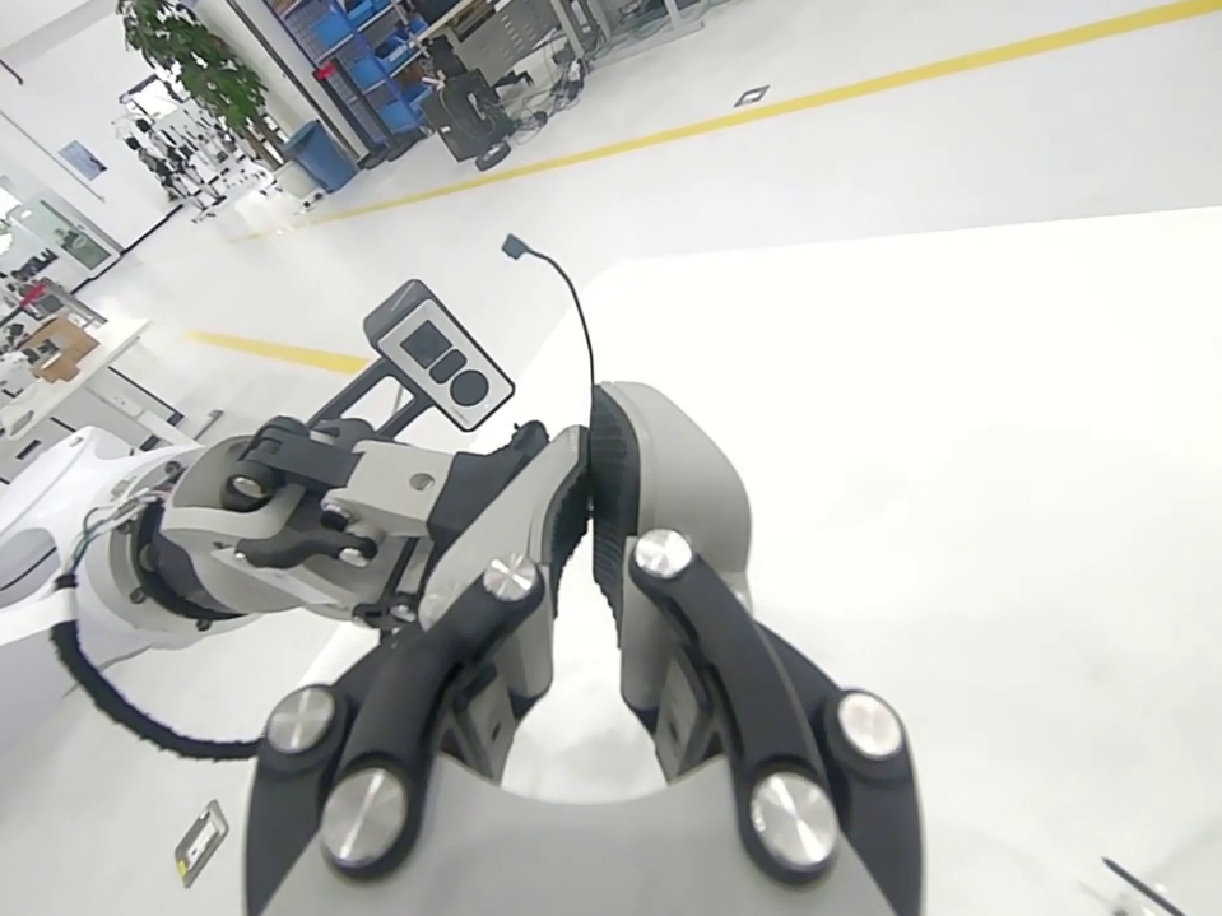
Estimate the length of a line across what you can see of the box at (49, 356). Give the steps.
Real span: about 24.1 cm
Opposite edges: (33, 373), (81, 326)
Span in the image = sqrt((81 - 33)^2 + (373 - 326)^2) = 67 px
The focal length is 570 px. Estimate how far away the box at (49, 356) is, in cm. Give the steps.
Distance = focal length * real span / span in the image = 570 * 24.1 / 67 = 205.0 cm
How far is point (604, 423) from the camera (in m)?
0.11
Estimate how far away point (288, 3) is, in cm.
429.8
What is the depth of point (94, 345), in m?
2.24
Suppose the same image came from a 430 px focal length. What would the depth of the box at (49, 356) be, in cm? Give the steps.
Distance = focal length * real span / span in the image = 430 * 24.1 / 67 = 154.7 cm
